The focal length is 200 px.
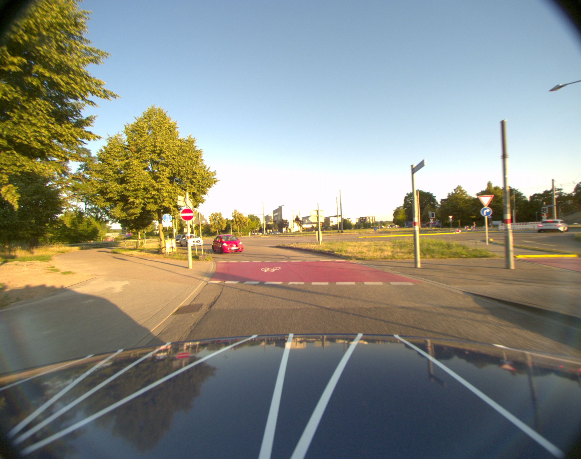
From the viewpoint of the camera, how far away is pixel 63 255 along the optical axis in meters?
20.0

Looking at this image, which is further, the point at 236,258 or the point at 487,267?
the point at 236,258

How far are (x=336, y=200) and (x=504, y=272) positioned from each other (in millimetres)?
43953

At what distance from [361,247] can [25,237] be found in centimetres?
2805

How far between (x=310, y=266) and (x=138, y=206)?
12568 mm

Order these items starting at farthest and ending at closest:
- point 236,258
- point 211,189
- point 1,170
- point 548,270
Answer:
point 211,189 → point 236,258 → point 1,170 → point 548,270

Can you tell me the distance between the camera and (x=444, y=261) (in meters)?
8.59

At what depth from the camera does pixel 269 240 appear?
31.3 metres

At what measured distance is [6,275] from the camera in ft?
31.2

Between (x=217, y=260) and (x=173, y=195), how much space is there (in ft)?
19.9

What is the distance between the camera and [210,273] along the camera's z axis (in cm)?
880

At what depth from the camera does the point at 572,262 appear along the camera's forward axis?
7.60m

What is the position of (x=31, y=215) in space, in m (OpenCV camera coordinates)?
(-22.93, -1.39, 17.97)

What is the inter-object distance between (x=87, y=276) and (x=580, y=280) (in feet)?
55.7

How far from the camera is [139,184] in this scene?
1335 cm

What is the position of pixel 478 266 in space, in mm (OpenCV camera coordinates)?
(6847, 1273, 7483)

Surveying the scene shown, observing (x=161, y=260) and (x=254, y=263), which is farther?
(x=161, y=260)

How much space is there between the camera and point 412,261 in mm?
8938

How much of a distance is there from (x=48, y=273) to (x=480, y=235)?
34.4m

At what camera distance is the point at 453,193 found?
2548 inches

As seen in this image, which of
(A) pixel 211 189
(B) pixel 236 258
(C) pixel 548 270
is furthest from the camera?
(A) pixel 211 189

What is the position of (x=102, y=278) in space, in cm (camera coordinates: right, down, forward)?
(-780, 191, 842)

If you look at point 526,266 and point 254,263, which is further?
point 254,263
